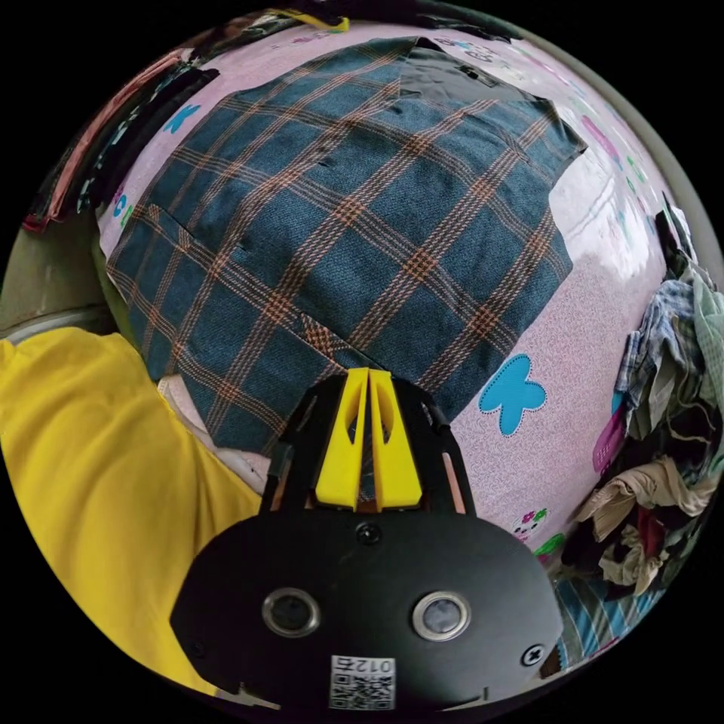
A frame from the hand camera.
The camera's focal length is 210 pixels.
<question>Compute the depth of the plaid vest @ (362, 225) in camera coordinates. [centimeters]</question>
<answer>14.1 cm</answer>
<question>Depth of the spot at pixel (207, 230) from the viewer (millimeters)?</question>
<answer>147 mm</answer>
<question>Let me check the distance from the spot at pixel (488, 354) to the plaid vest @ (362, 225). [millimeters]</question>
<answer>142 mm</answer>
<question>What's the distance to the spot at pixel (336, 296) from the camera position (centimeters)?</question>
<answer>15.4 cm</answer>
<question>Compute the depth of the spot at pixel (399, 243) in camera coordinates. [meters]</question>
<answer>0.145 m</answer>
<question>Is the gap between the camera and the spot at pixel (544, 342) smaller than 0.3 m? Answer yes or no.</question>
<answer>Yes</answer>
